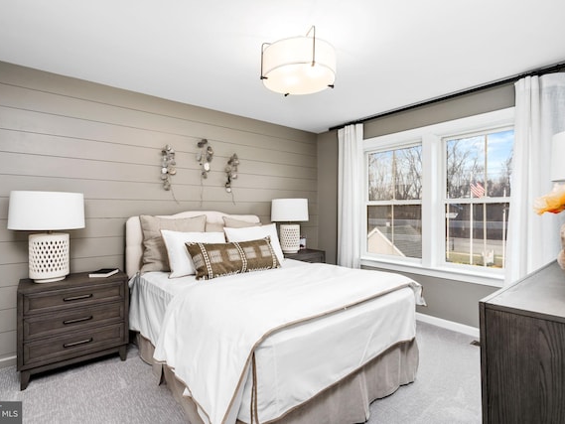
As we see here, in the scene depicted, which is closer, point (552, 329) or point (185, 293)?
point (552, 329)

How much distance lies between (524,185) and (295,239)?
2.36 meters

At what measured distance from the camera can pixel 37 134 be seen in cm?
257

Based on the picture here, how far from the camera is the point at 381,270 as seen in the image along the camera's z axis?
4008 mm

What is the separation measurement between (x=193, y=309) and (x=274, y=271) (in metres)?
0.98

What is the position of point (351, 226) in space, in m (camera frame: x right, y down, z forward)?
(0.91, 0.20, 4.21)

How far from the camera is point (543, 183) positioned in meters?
2.70

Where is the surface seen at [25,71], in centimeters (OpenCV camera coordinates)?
(-214, -116, 253)

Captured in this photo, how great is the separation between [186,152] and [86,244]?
1.36 metres

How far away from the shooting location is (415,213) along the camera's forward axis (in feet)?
12.6

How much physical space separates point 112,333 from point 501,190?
3850mm

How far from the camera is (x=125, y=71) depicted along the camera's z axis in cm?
267

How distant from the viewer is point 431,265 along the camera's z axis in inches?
141

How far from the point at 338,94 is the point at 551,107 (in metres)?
1.78

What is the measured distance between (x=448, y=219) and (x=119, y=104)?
3676 millimetres

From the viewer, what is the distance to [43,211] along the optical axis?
219cm

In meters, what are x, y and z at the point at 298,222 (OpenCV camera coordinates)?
(0.23, 0.16, 4.59)

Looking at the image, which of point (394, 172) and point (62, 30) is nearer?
point (62, 30)

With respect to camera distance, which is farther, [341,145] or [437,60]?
[341,145]

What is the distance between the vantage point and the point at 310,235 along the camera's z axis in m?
4.77

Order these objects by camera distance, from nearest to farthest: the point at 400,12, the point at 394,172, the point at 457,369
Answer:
the point at 400,12 → the point at 457,369 → the point at 394,172

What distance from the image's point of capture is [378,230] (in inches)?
168

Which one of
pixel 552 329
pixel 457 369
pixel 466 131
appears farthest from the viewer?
pixel 466 131
